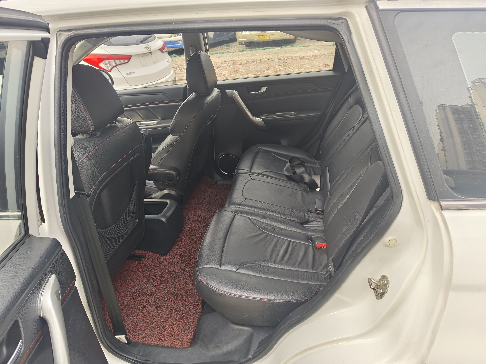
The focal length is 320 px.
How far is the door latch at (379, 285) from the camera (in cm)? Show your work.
Edges: (382, 275), (382, 298)
Physical span ≈ 5.4 cm
Span in pixels = 298 − 275 = 23 px
Depth = focal length × physical span ÷ span in pixels = 320 × 5.4 ÷ 23 = 75.1 cm
